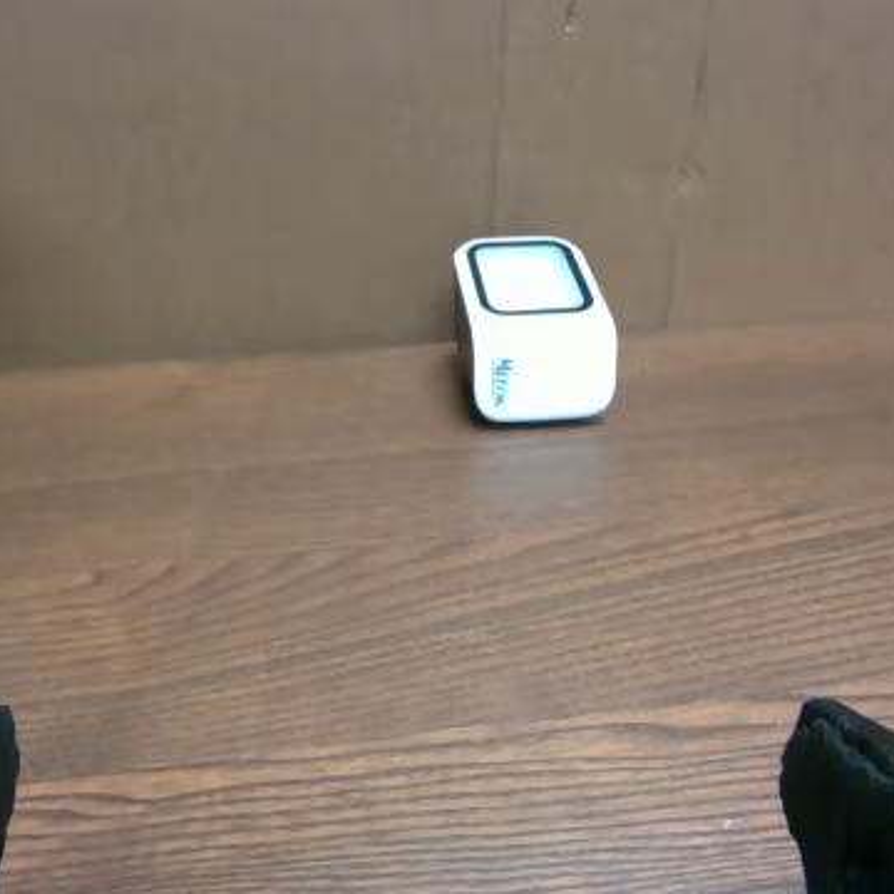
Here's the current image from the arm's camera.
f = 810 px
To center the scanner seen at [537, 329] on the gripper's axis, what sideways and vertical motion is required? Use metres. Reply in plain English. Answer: To line the gripper up with the scanner seen at [537, 329] in its own frame, it should move 0.087 metres right and 0.078 metres down.
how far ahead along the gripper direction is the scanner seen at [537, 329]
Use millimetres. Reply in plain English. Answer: Measured along the approach axis, the fingertips are short of the scanner seen at [537, 329] by 400 millimetres.
